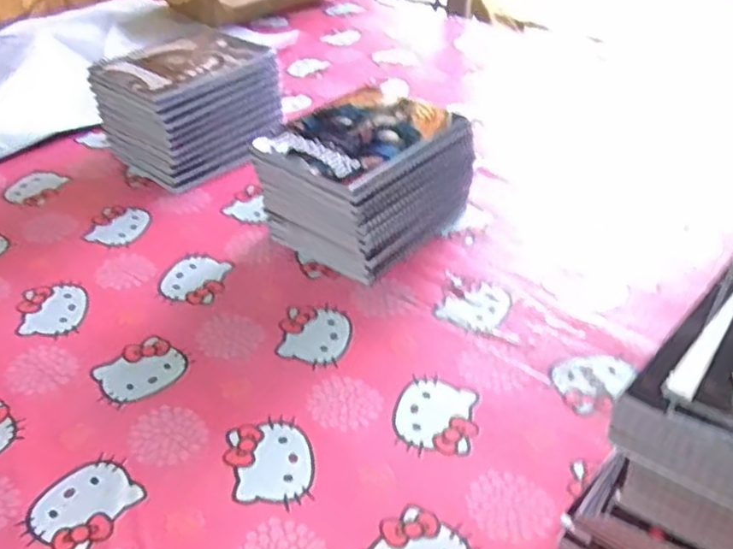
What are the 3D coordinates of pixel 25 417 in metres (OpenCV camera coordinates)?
(-0.302, 0.128, 0.599)

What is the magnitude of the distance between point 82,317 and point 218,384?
0.625 ft

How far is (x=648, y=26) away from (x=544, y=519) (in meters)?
1.615

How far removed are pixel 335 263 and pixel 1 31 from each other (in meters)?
0.956

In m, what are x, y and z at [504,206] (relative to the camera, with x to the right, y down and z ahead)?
(0.176, -0.084, 0.882)

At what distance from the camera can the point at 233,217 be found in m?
0.856

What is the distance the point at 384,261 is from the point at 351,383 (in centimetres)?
17.2

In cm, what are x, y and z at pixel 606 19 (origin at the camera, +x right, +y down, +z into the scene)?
(61.9, -64.7, 182.6)

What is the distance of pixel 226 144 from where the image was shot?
0.947 m

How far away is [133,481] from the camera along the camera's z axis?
0.535 metres

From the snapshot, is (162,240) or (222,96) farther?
(222,96)

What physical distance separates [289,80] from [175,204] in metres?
0.411

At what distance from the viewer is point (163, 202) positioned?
891mm

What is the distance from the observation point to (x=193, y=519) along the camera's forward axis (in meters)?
0.504

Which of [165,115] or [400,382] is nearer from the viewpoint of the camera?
[400,382]

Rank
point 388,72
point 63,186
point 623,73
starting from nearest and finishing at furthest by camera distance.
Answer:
point 63,186 → point 388,72 → point 623,73

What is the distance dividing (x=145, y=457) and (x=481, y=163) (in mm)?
623

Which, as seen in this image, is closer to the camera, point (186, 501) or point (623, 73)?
point (186, 501)

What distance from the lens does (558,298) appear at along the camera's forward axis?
0.708 meters

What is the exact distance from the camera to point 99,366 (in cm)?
65.2

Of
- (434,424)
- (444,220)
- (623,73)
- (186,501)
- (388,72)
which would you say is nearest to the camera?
(186,501)

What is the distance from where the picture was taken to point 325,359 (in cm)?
64.6

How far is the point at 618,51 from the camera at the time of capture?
1845 mm
